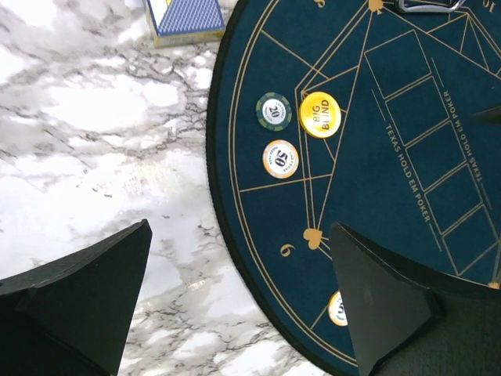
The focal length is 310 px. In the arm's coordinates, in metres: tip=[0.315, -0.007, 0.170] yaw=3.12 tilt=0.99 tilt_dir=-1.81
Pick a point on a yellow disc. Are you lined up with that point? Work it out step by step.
Yellow disc: pixel (318, 110)
Going straight down, the gripper lands at: (195, 223)
Offset right in the picture ~ 0.129 m
Offset up in the picture ~ 0.123 m
Picture right, in the arm's axes = (cos(yaw), sin(yaw)) = (cos(3.12), sin(3.12)) = (-1.000, 0.022)
Picture up, in the arm's axes = (-sin(yaw), cos(yaw)) = (-0.022, -1.000)
Move = offset right * picture right + offset up * picture up = 0.129 * (-1.000, 0.022) + 0.123 * (-0.022, -1.000) = (-0.132, -0.120) m
Goal = tip + move = (0.315, -0.007) + (-0.132, -0.120) = (0.183, -0.127) m
Length of the move = sqrt((-0.132)**2 + (-0.120)**2) = 0.178 m
Lined up (within 0.02 m)? 0.178 >= 0.02, so no
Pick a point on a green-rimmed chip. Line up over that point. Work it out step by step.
Green-rimmed chip: pixel (274, 111)
Going straight down, the gripper lands at: (195, 223)
Offset right in the picture ~ 0.079 m
Offset up in the picture ~ 0.116 m
Picture right, in the arm's axes = (cos(yaw), sin(yaw)) = (cos(3.12), sin(3.12)) = (-1.000, 0.022)
Picture up, in the arm's axes = (-sin(yaw), cos(yaw)) = (-0.022, -1.000)
Move = offset right * picture right + offset up * picture up = 0.079 * (-1.000, 0.022) + 0.116 * (-0.022, -1.000) = (-0.082, -0.114) m
Goal = tip + move = (0.315, -0.007) + (-0.082, -0.114) = (0.233, -0.121) m
Length of the move = sqrt((-0.082)**2 + (-0.114)**2) = 0.140 m
Lined up to begin with (within 0.02 m)? 0.140 >= 0.02, so no
